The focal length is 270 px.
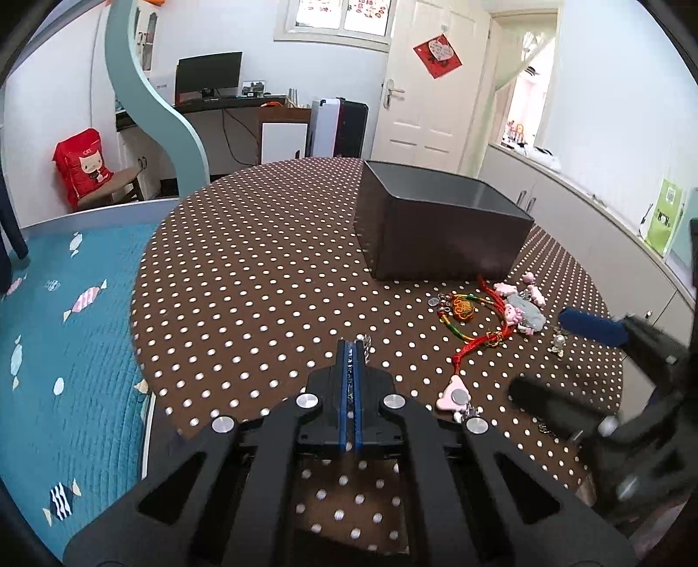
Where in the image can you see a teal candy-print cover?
[65,327]

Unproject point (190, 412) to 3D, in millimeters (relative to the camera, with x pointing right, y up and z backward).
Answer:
(-78, -64, -103)

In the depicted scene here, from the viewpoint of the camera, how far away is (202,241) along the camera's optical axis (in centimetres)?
21.3

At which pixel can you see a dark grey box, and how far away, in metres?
[441, 227], 0.181 metres

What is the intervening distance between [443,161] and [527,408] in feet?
7.841

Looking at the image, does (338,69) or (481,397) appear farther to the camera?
(338,69)

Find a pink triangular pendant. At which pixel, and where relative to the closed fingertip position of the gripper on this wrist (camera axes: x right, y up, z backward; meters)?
(456, 394), offset (0.058, -0.026, 0.004)

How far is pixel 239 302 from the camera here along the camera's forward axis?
0.166 metres

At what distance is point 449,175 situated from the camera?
24.9cm

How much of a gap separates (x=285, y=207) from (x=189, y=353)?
0.196 meters

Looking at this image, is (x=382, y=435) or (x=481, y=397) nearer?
(x=382, y=435)

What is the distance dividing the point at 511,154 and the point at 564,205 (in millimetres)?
391

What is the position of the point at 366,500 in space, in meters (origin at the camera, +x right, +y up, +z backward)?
(0.007, -0.094, -0.086)

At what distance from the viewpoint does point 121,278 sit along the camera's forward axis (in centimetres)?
49.7

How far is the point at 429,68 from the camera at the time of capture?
153.6 cm

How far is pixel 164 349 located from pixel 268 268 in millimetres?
98

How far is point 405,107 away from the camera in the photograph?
1.759 meters

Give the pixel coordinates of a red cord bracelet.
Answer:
(469, 347)

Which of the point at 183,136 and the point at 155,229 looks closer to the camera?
the point at 183,136

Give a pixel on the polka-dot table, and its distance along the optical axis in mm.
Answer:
(261, 271), 193 mm

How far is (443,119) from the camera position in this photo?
1.840 meters

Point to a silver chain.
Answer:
(367, 344)

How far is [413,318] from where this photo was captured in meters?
0.177
